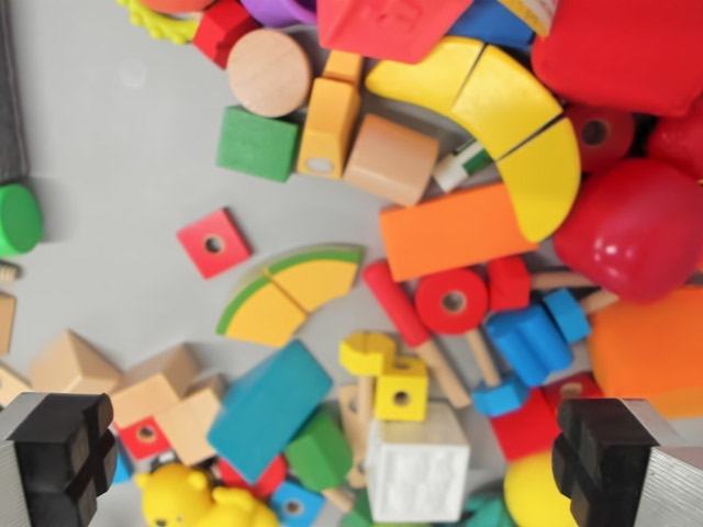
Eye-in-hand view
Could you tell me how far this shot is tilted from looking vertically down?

17 deg

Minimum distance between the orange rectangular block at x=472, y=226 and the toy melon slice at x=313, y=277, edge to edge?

1.6cm

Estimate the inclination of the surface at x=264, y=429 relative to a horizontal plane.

50 deg

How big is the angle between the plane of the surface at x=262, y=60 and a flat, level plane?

3 deg

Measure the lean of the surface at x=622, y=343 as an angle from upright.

41 deg

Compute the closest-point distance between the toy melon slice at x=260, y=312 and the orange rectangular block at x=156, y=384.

3.3cm

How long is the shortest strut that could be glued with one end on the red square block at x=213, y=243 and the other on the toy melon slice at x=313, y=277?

1.4cm

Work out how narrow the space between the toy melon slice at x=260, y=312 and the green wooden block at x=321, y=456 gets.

5.1cm

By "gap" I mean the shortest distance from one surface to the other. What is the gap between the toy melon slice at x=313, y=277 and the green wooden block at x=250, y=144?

4.6cm

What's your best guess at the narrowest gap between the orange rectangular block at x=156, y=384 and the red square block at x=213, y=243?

4.9cm

